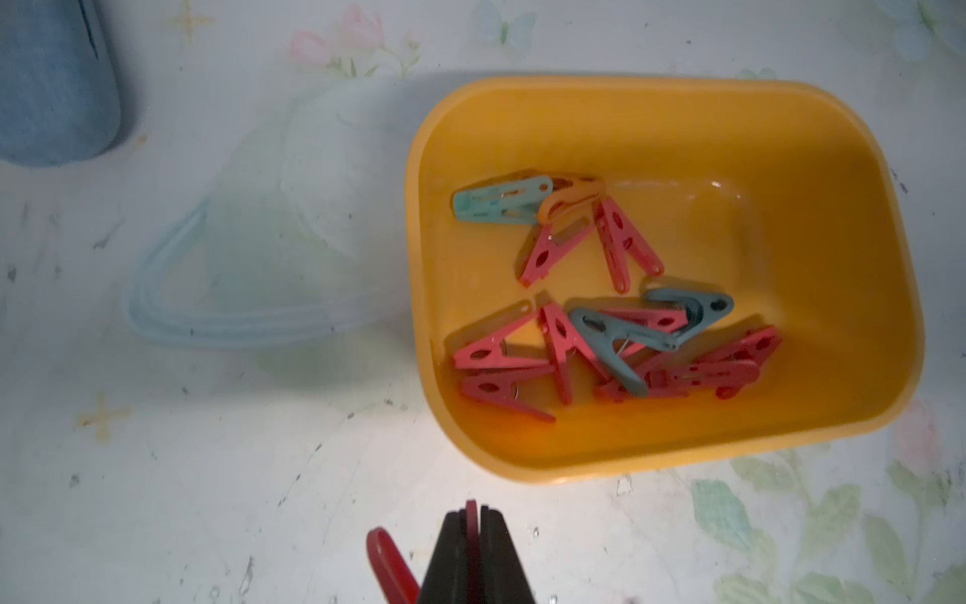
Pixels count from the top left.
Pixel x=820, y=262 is 36 mm above the tabletop.
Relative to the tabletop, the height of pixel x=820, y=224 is 40 mm.
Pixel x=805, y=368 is 26 mm above the tabletop.
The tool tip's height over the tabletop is 99 mm.
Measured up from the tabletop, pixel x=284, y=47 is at 0 mm.
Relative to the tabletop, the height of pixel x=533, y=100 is 54 mm.
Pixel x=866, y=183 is 63 mm above the tabletop.
